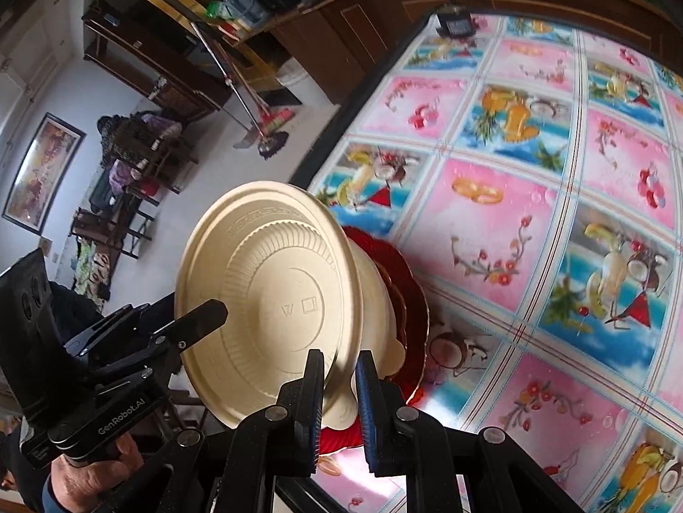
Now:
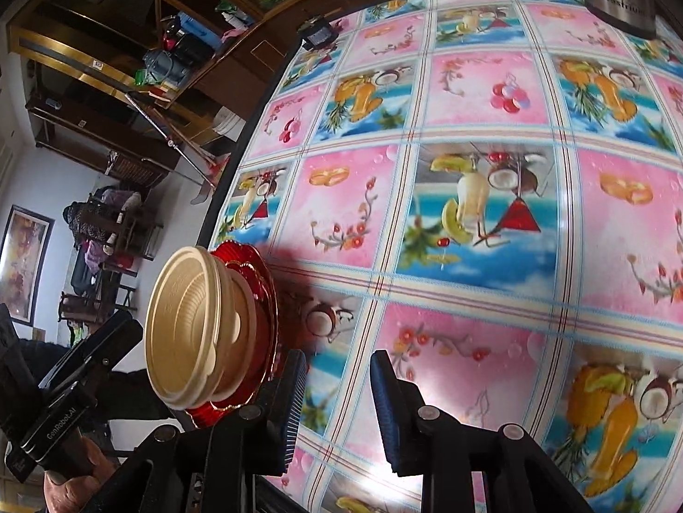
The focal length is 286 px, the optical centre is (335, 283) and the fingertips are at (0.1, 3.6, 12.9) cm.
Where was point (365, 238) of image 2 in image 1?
[513, 278]
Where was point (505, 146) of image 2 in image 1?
[644, 238]
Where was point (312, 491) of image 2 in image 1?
out of view
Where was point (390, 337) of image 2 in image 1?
[519, 386]
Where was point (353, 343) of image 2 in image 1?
[481, 383]
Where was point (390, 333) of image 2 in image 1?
[520, 383]
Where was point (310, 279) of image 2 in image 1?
[443, 300]
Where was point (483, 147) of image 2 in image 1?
[628, 231]
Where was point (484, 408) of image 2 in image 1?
[572, 463]
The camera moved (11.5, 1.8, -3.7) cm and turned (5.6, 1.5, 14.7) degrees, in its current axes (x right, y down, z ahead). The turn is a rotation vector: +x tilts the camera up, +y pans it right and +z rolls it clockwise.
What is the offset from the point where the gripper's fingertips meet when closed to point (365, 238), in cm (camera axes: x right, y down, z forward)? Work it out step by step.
Match in image 1: (513, 278)
Lens distortion: too large to triangulate
Estimated depth ≈ 24.8 cm
Right of the camera = (x - centre x) × depth / focal length = (365 - 335) × 24.8 / 286 = 2.6 cm
Down from the camera = (y - centre y) × depth / focal length = (238 - 283) × 24.8 / 286 = -3.9 cm
Offset = (right, down, depth) - fingertips = (2.6, -3.9, 24.8) - (0.1, 3.6, 12.9) = (2.5, -7.5, 11.9) cm
Between the fingers? no
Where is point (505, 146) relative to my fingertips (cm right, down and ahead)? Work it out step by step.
Match in image 1: (644, 238)
Lens distortion: too large to triangulate
Estimated depth ≈ 18.6 cm
Right of the camera ≈ 14.1 cm
Down from the camera ≈ -11.4 cm
Offset = (right, down, depth) - fingertips = (14.1, -11.4, 18.6) - (0.1, 3.6, 12.9) = (14.0, -15.0, 5.7) cm
Between the fingers? no
